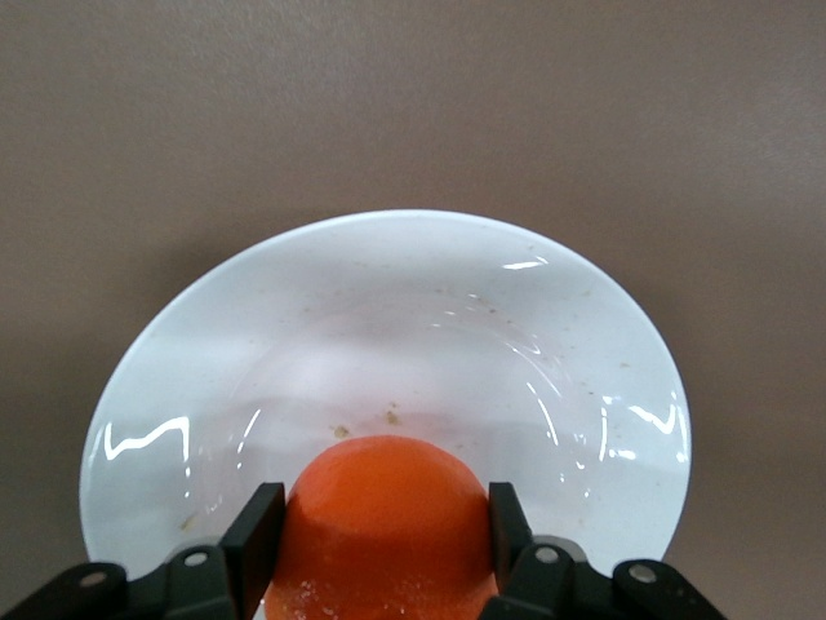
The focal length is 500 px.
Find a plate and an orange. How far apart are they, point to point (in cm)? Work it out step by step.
Plate: at (460, 332), depth ≈ 19.7 cm
Orange: at (385, 536), depth ≈ 12.7 cm
Difference across the image ≈ 5.6 cm
Depth difference = 19.7 - 12.7 = 7.0 cm
Straight-line distance = sqrt(difference across the image^2 + depth difference^2) = sqrt(5.6^2 + 7.0^2) = 9.0 cm
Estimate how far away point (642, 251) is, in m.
0.206
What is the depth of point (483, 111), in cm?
18.1
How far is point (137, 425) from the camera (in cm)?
17.1
